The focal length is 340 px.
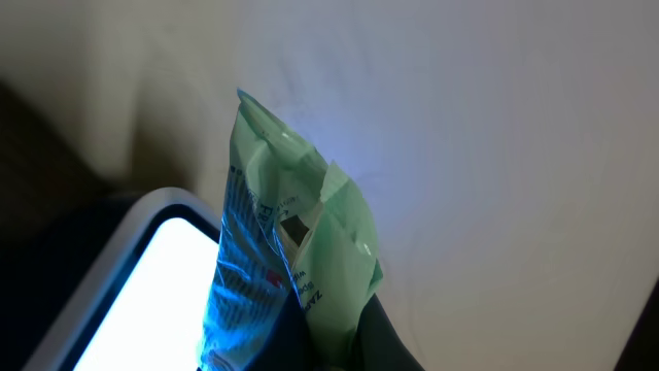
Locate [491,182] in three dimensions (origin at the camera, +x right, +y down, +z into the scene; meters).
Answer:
(0.103, -0.001, 0.208)

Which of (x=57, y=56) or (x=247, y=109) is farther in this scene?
(x=57, y=56)

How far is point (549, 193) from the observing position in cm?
21.4

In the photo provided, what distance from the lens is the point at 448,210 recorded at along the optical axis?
0.731ft

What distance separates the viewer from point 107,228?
5.31 inches

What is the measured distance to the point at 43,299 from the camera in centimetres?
12.4

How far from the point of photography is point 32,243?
17.0cm

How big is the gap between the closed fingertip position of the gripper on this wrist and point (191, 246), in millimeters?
91

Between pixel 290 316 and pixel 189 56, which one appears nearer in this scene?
pixel 290 316

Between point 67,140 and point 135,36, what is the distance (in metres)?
0.09

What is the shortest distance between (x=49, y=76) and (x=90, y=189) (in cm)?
6.8

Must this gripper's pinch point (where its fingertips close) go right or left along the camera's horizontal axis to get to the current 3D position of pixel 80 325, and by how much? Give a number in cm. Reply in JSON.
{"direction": "left", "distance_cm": 8.7}

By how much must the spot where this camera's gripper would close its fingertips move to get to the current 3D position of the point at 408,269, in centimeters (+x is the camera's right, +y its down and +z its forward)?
(6.6, 3.3, 17.3)

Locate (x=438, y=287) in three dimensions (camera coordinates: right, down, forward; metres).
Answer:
(0.094, 0.087, 0.282)

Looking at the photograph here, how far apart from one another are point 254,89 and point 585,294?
0.32m

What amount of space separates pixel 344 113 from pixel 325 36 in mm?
41

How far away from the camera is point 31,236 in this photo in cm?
17.3

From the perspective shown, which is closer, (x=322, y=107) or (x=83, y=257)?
(x=83, y=257)

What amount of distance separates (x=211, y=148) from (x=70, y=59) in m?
0.08

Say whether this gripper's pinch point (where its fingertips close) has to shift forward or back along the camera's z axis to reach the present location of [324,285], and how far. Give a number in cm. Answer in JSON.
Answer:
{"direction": "back", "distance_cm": 2.0}

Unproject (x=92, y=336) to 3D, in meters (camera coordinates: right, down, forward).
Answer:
(-0.085, 0.055, 0.120)

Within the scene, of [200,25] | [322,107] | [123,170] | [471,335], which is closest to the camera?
[200,25]

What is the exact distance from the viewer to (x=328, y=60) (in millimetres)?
161

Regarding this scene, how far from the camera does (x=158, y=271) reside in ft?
0.47

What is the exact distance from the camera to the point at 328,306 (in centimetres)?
7.4

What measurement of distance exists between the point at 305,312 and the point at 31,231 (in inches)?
7.13

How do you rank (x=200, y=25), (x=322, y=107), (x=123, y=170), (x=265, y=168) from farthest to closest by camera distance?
(x=123, y=170) → (x=322, y=107) → (x=200, y=25) → (x=265, y=168)
